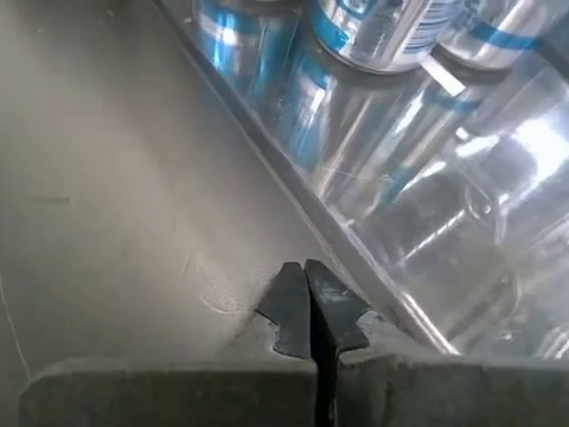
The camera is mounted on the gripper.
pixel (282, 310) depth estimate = 8 cm
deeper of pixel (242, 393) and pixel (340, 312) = pixel (340, 312)
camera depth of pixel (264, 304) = 8 cm
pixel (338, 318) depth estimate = 7 cm
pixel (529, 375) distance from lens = 4 cm
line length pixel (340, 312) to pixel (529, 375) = 4 cm
